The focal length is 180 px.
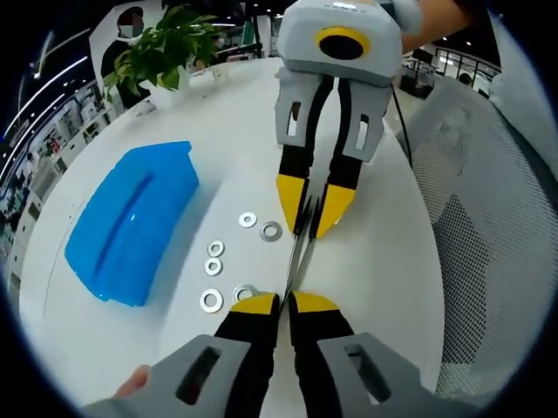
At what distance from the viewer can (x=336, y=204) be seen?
128 mm

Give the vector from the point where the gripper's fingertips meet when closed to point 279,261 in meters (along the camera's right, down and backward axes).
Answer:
(-0.006, -0.019, -0.023)

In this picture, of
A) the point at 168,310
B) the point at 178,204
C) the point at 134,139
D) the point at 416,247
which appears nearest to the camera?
the point at 168,310

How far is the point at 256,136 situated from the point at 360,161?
0.603ft

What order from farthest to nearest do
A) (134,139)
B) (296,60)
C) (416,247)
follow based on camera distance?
1. (134,139)
2. (416,247)
3. (296,60)

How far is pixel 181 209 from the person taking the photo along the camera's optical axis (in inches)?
6.69

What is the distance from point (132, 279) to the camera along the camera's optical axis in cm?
10.0

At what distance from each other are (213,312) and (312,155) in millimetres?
137

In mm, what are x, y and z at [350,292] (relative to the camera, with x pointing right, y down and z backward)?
(50, 61, -120)

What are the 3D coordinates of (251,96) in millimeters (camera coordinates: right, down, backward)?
(-77, -285, -392)

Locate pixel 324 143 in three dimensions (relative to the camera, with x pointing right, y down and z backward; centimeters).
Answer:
(5.8, -9.2, -23.8)

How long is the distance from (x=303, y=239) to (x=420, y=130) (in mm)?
264

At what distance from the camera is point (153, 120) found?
15.20 inches

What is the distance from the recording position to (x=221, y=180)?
199mm

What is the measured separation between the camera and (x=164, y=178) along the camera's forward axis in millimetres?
136

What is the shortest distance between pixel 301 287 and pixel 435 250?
13.8cm

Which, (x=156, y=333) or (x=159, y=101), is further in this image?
(x=159, y=101)

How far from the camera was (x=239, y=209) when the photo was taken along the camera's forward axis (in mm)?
172

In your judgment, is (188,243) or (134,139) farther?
(134,139)

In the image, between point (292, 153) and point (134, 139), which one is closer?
point (292, 153)

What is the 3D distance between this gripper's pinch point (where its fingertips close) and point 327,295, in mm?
29

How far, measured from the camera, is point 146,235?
0.120 m

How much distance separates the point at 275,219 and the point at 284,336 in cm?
9.9

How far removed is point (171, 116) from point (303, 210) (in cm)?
45.2

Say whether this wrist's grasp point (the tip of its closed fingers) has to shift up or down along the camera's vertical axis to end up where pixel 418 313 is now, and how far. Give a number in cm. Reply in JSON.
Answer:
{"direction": "down", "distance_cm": 2.5}

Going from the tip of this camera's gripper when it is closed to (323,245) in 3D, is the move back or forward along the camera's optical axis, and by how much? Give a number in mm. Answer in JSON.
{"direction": "forward", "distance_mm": 30}

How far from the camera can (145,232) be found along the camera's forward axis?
0.118 meters
